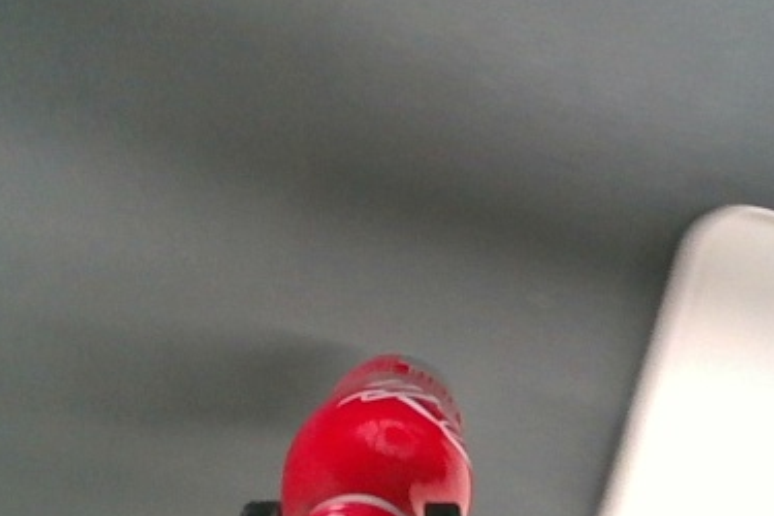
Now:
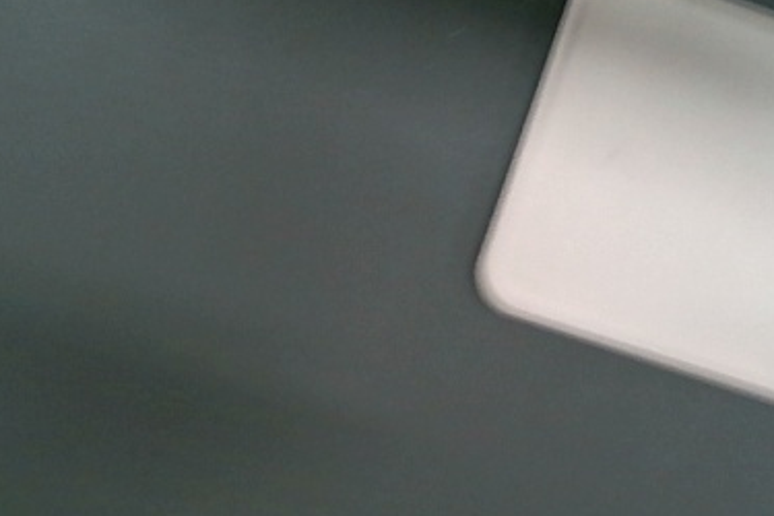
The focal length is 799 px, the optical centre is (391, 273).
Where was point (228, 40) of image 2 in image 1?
[244, 327]
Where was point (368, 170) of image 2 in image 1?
hidden
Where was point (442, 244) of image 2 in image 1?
out of view
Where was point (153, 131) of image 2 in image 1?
[151, 448]
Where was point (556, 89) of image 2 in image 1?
[672, 364]
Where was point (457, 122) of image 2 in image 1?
[547, 413]
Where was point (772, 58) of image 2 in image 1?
out of view
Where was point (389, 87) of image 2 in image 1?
[457, 375]
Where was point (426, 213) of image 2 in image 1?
out of view
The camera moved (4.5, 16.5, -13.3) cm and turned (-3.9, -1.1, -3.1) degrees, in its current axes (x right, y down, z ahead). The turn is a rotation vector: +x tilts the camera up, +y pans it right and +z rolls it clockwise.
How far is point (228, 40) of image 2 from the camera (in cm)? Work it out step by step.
In image 1: (244, 327)
Lens distortion: small
Corrected for the turn = (244, 327) rotated by (3.9, 1.1, 3.1) degrees = (259, 265)
Parallax in y = 265 − 40 = 225 px
Pixels from centre = 265 − 273 = -8 px
Depth = (focal length × move down − pixels from centre × move ahead) / parallax = (799 × 16.5 − (-8) × (-13.3)) / 225 = (13183.5 − 106.4) / 225 = 13077.1 / 225 = 58.1 cm
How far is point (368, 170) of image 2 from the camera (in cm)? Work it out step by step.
In image 1: hidden, so can't triangulate
Depth by eye ≈ 59.0 cm
